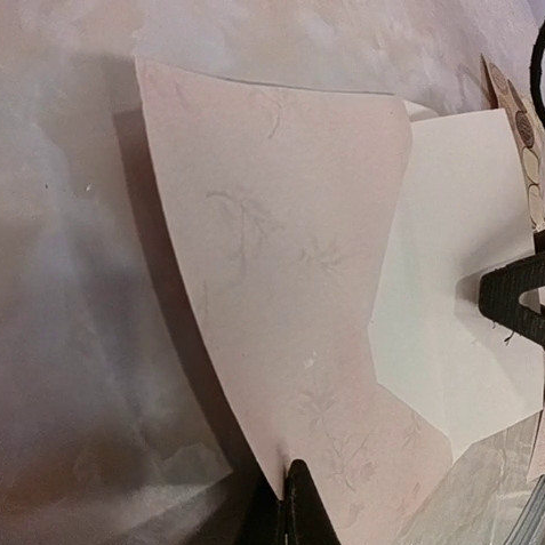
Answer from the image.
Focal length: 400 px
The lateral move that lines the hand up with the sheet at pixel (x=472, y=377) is 8 centimeters right.
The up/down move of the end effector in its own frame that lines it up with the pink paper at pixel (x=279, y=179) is 6 centimeters up.
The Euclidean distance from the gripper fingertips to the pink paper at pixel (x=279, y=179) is 7 centimeters.
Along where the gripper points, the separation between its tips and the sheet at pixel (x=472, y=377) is 5 centimeters.
